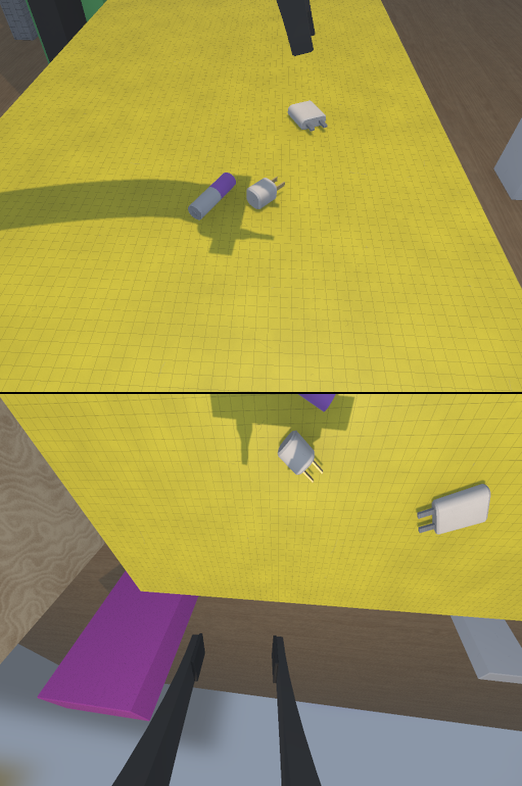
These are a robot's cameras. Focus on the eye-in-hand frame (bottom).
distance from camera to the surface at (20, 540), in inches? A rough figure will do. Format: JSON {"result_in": 17}
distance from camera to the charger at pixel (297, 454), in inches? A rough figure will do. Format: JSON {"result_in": 9}
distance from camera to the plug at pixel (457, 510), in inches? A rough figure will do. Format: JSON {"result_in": 10}
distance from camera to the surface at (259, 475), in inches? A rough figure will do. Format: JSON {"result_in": 11}
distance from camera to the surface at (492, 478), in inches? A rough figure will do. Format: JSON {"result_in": 9}
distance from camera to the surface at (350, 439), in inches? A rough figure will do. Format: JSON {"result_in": 9}
